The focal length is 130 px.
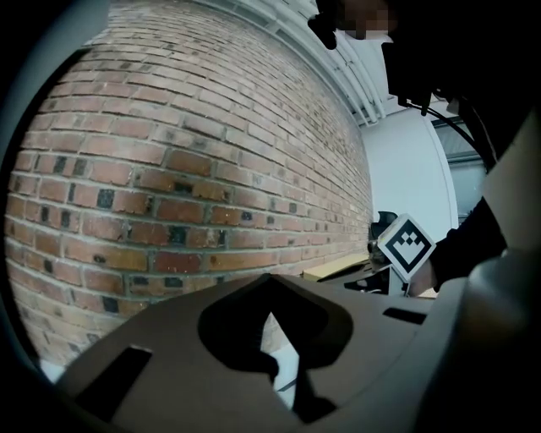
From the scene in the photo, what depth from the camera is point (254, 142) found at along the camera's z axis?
0.38 metres

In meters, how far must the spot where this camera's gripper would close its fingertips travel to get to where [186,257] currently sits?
0.25

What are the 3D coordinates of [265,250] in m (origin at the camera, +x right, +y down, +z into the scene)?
(-0.010, 0.114, 0.392)

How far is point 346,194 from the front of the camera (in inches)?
32.73

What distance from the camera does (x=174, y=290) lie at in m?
0.23

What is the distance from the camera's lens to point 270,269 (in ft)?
1.30

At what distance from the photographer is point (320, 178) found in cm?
61.9

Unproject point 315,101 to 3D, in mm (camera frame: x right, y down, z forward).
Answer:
(333, -806, 706)

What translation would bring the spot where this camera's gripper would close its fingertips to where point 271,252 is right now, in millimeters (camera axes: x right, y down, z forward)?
(1, 70, 295)

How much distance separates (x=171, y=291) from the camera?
0.23m

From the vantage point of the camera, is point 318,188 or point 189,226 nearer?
point 189,226

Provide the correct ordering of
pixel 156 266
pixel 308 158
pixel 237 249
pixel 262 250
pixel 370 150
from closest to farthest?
pixel 156 266 < pixel 237 249 < pixel 262 250 < pixel 308 158 < pixel 370 150

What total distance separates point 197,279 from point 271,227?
258 mm

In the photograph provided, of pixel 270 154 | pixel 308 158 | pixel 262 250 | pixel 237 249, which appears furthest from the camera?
pixel 308 158

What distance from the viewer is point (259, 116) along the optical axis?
1.316 ft

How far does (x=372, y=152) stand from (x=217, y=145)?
7.437 ft

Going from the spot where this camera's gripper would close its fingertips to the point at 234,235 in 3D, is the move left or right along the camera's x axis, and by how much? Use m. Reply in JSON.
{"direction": "left", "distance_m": 0.101}

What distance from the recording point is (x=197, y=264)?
27.0 cm

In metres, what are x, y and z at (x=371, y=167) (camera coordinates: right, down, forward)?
(1.544, -0.718, 1.557)

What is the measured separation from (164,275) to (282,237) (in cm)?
35.9

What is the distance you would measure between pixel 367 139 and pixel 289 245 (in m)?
2.33

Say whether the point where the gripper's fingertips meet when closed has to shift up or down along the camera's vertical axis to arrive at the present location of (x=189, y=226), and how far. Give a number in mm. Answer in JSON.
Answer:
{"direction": "up", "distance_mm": 26}

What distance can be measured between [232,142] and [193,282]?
0.39 meters

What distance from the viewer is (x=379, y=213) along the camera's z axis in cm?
123.7

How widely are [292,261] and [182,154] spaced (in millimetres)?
485

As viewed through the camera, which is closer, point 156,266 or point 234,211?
point 156,266

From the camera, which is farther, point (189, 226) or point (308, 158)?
point (308, 158)
